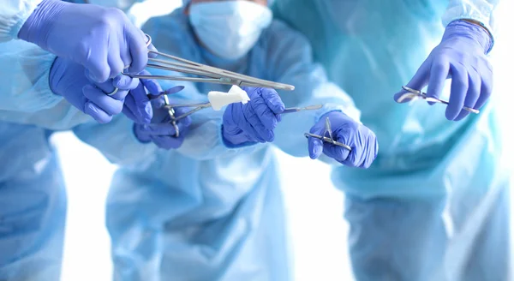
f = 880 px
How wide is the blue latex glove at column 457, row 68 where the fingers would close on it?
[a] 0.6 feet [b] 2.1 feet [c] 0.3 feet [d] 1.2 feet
c
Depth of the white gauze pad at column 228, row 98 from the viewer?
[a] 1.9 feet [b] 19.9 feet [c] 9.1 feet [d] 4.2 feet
d
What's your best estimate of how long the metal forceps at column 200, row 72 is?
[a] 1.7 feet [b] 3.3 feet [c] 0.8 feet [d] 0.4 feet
c
